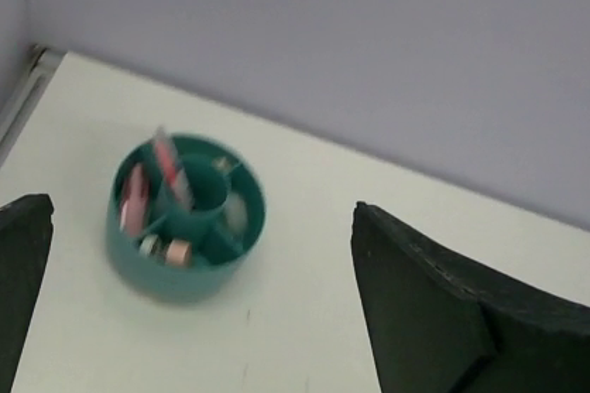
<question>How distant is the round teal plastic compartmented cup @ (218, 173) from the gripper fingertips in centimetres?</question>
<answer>~37.6 centimetres.</answer>
